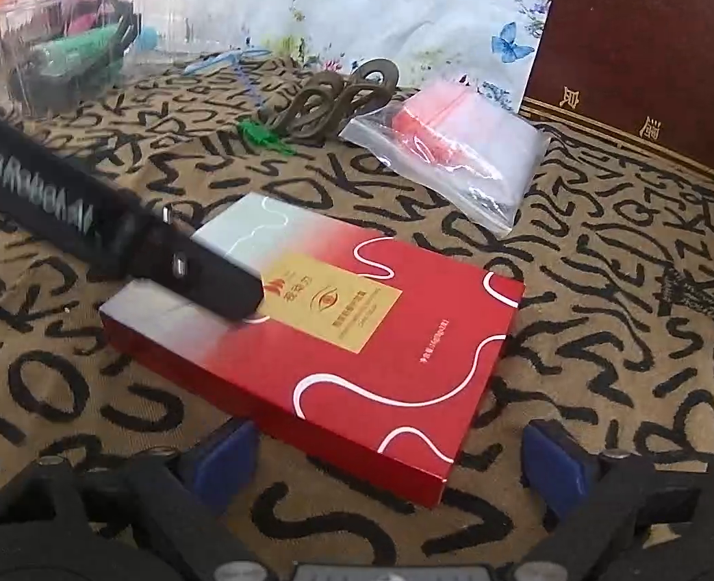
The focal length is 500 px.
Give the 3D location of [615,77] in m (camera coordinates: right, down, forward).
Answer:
(0.211, -0.179, 0.357)

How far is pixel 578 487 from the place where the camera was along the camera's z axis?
93mm

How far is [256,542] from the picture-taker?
126 millimetres

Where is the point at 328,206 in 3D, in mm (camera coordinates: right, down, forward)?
(-16, -45, 273)

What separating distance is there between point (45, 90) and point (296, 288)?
0.367 m

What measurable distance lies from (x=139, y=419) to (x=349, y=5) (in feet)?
1.497

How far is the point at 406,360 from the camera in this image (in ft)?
0.532

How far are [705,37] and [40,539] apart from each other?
0.458 metres

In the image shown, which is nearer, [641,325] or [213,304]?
[213,304]

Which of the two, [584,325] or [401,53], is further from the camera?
[401,53]

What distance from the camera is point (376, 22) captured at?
456 millimetres

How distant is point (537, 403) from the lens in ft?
0.550

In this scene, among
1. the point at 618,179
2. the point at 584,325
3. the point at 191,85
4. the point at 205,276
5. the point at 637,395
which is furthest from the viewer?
the point at 191,85

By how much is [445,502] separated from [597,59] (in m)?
0.378

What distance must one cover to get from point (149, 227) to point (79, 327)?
0.317 feet

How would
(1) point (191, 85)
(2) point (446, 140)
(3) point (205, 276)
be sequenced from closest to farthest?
(3) point (205, 276), (2) point (446, 140), (1) point (191, 85)

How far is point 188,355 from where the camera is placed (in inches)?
6.19

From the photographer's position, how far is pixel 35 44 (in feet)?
1.091

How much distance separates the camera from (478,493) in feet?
0.461

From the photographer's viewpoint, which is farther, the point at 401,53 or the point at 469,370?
the point at 401,53

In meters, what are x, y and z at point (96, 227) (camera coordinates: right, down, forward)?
(-0.059, -0.014, 0.104)

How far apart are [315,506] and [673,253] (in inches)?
9.53

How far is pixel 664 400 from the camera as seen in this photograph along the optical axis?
171 millimetres
